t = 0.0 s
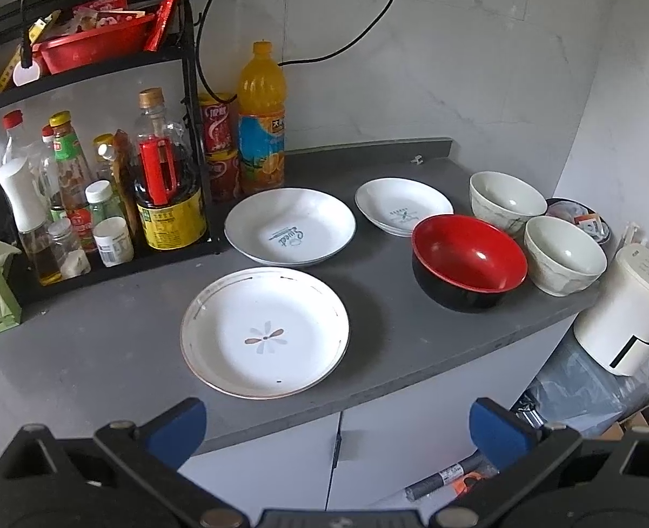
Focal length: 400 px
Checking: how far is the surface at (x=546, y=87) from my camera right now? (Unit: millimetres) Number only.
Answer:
947
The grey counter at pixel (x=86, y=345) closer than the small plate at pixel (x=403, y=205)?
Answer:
Yes
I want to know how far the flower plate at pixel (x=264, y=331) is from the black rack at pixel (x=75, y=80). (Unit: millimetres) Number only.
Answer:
422
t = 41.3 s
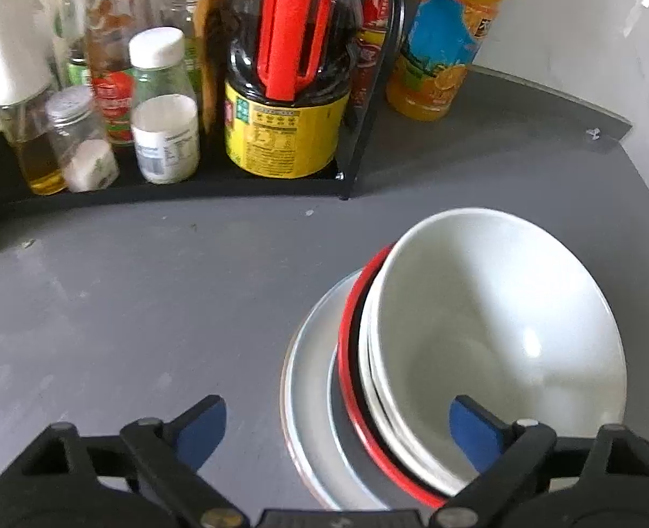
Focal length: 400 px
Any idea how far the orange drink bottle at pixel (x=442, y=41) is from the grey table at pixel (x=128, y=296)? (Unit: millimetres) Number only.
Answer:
390
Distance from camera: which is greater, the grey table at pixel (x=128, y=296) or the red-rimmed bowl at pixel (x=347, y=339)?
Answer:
grey table
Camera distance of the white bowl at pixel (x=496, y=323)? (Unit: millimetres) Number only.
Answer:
249
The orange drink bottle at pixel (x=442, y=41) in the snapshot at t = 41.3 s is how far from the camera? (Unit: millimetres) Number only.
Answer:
367
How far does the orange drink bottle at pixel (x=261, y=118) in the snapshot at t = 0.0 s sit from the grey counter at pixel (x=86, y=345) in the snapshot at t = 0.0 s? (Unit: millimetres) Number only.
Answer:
454
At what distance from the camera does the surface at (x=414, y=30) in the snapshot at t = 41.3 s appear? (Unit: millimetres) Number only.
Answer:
381
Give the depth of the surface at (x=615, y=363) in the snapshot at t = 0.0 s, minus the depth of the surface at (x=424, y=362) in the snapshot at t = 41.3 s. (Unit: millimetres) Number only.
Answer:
507
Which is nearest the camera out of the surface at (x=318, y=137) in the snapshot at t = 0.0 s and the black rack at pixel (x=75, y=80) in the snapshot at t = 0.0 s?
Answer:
black rack at pixel (x=75, y=80) in the snapshot at t = 0.0 s
